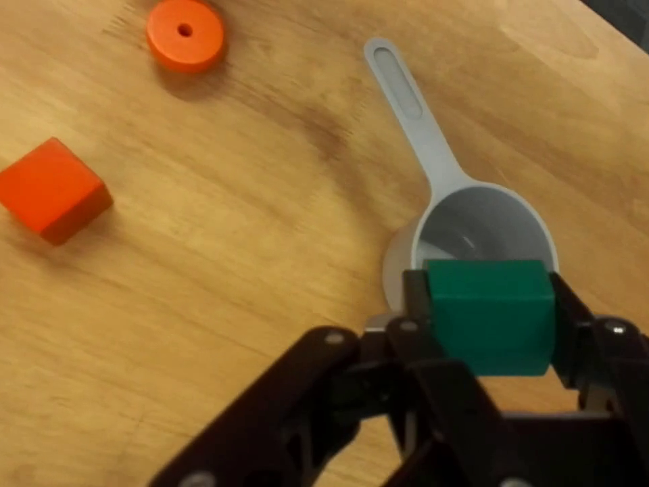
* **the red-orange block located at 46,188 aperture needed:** 0.04 meters
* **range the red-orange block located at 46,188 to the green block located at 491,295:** 0.18 meters
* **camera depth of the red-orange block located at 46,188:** 0.20 meters
